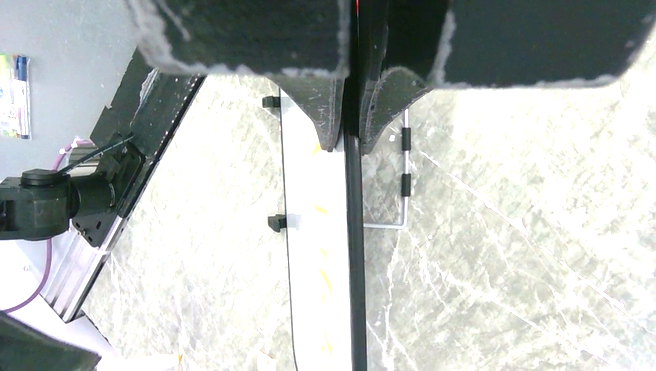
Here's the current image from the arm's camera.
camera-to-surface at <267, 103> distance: 41.8 cm
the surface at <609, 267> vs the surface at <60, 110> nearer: The surface at <609, 267>
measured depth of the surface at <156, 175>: 51.0 cm
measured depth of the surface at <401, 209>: 39.1 cm
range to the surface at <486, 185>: 35.7 cm
